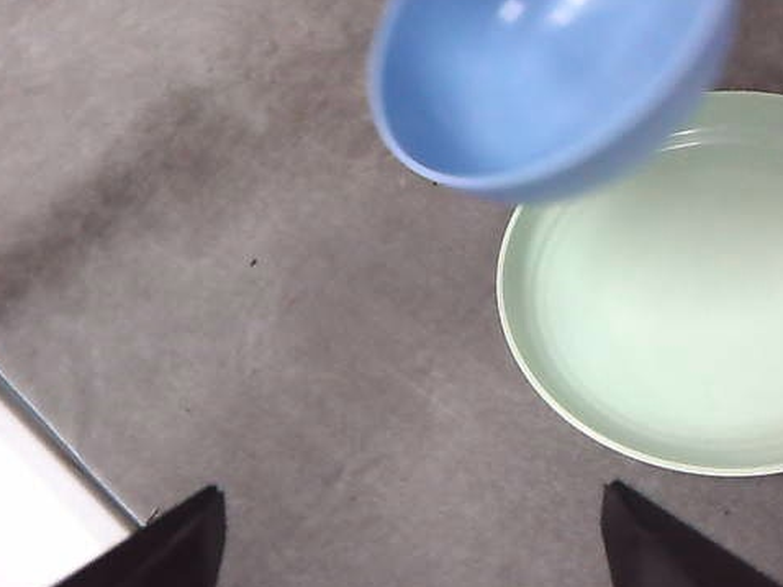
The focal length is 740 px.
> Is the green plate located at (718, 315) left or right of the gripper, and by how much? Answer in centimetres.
Should be 14.5 centimetres right.
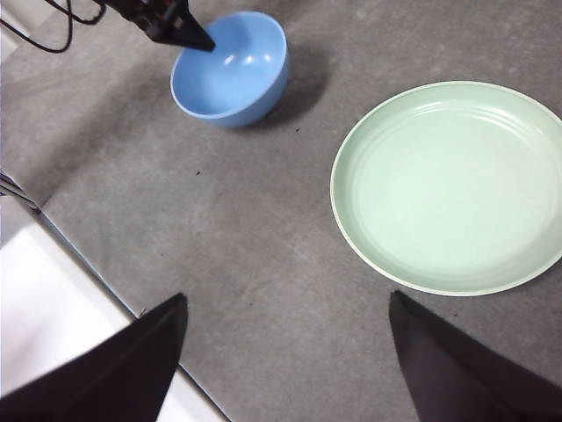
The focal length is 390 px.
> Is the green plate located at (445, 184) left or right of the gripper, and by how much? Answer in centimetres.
Should be 13.9 centimetres right.
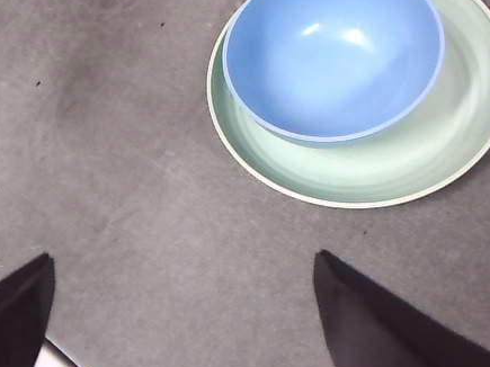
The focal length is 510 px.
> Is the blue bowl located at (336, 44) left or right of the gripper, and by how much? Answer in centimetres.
Should be 11.7 centimetres right.
